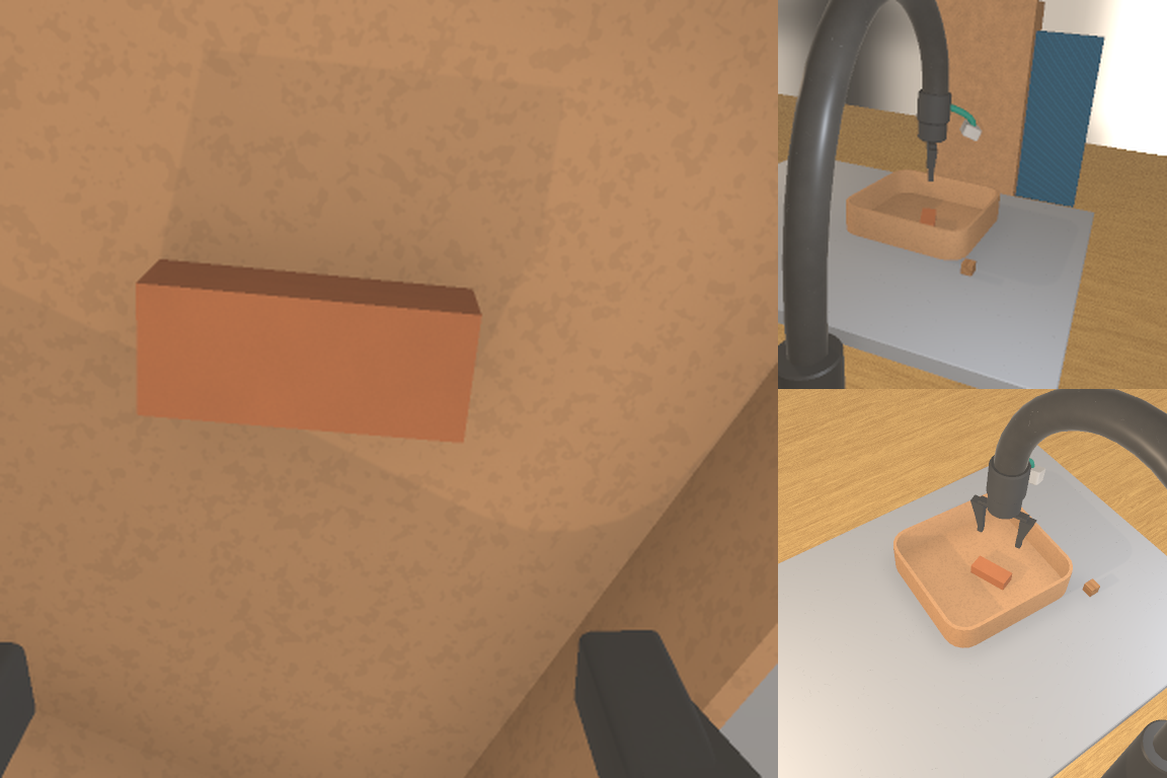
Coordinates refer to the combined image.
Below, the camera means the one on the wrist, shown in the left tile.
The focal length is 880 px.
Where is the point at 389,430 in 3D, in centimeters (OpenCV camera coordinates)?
(0.0, 1.0, 20.5)

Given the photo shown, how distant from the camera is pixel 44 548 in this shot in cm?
24.2

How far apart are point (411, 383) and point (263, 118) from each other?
6.9 centimetres

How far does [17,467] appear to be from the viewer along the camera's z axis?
9.14 inches

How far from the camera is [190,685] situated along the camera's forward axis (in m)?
0.260

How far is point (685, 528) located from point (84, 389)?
158 millimetres

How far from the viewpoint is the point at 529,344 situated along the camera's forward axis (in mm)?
220

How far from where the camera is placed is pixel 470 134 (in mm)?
201

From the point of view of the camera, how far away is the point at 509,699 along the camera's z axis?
0.263 m

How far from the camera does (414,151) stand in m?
0.202

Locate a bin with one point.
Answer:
[383,578]

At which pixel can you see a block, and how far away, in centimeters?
(304,351), 19.7 centimeters

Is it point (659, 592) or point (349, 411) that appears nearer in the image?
point (349, 411)

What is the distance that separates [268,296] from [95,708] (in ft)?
0.486

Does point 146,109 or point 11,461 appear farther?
point 11,461

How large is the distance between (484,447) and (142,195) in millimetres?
106

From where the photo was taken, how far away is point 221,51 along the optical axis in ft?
0.636

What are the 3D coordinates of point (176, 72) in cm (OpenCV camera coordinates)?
(-4.7, -7.0, 19.5)

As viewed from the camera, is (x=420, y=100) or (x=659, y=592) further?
(x=659, y=592)
